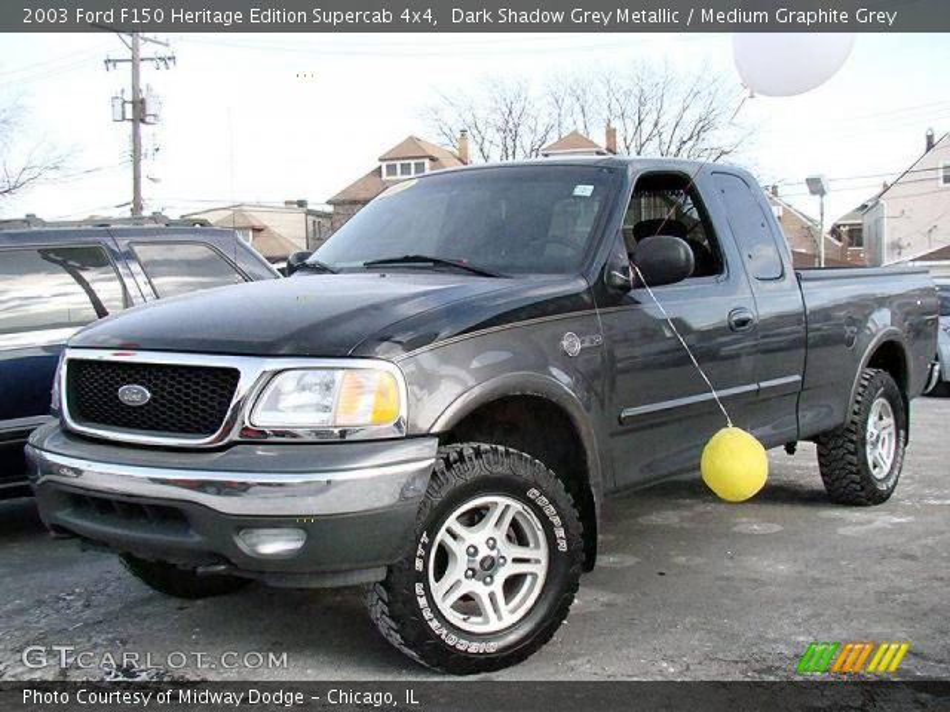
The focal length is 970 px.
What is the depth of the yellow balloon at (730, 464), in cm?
416.8
